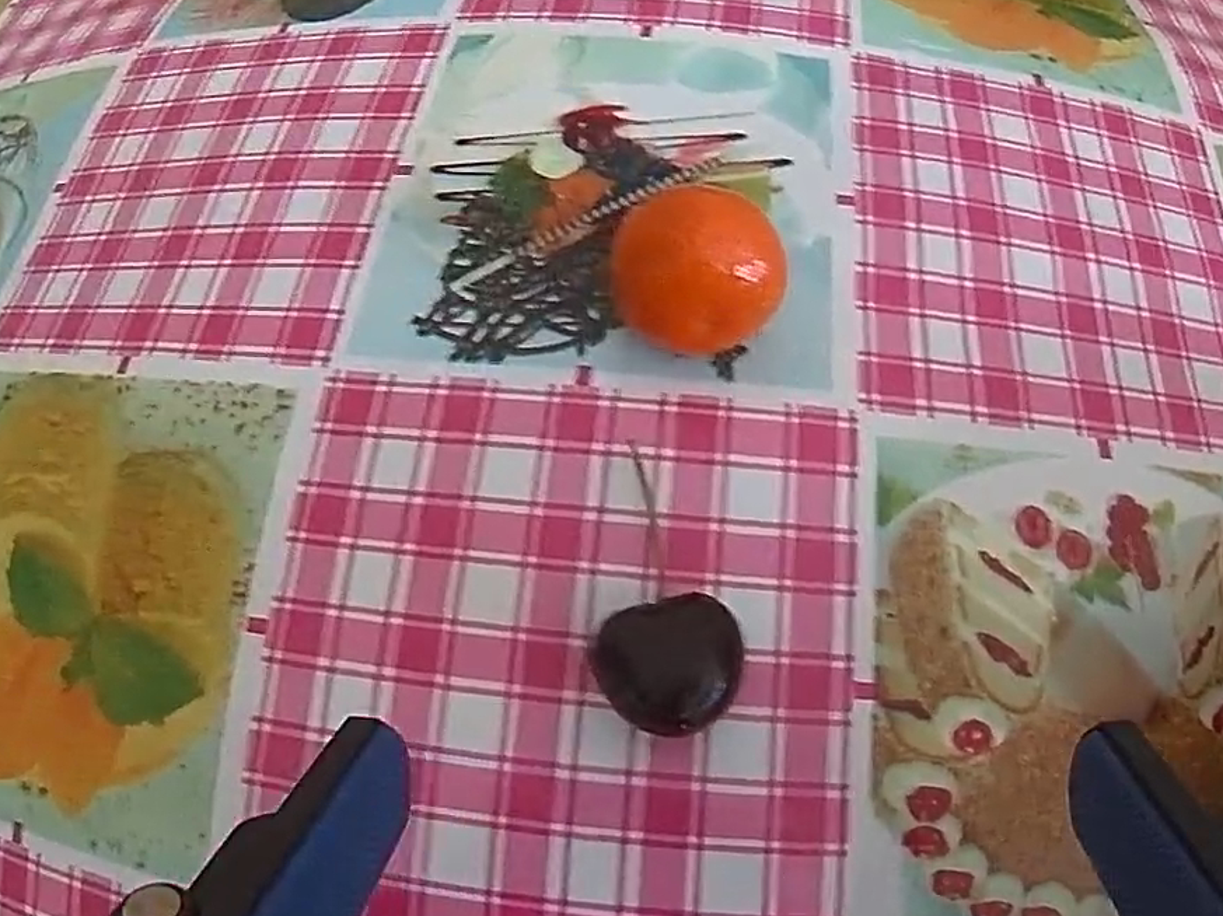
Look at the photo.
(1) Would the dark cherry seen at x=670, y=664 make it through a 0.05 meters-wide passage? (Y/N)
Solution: Y
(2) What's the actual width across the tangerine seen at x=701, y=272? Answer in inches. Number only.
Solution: 1.5
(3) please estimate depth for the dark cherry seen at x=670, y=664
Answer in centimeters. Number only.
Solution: 14.8
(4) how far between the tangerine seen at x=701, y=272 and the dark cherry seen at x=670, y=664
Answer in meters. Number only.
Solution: 0.077
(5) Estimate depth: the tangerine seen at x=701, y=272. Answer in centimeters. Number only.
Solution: 16.9
